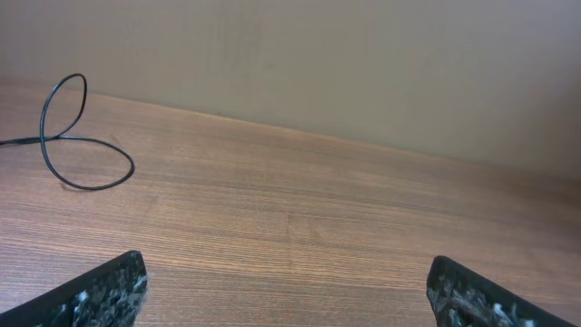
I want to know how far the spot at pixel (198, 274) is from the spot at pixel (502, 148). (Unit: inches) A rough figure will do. approx 30 in
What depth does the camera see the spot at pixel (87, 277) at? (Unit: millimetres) Maybe 71 mm.
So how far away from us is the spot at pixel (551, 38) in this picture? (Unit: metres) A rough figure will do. Roughly 0.59 m.
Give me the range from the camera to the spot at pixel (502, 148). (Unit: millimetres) 719 mm from the camera.
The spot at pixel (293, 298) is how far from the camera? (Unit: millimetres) About 282 mm from the camera.
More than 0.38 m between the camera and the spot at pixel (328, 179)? yes
